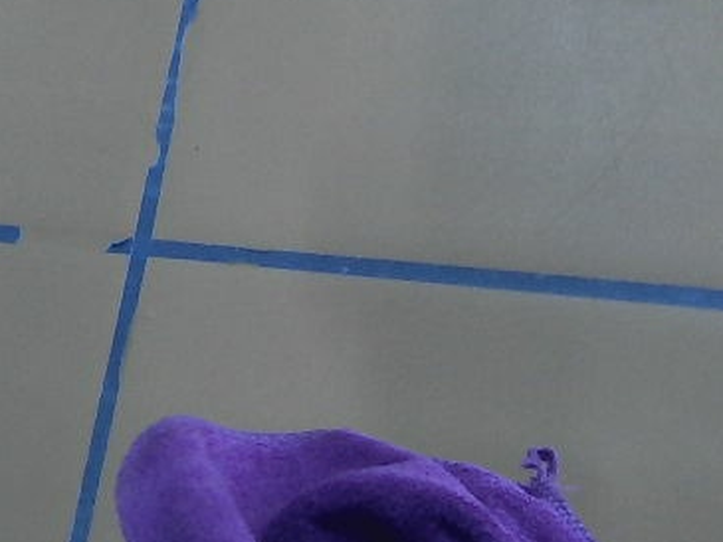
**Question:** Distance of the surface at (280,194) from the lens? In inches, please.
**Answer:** 19.1 in.

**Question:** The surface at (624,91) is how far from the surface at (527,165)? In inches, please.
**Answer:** 2.4 in.

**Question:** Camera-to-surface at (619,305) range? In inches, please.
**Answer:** 17.2 in.

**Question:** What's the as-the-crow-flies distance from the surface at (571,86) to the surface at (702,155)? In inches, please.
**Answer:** 2.9 in.

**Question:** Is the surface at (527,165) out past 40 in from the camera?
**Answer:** Nope.

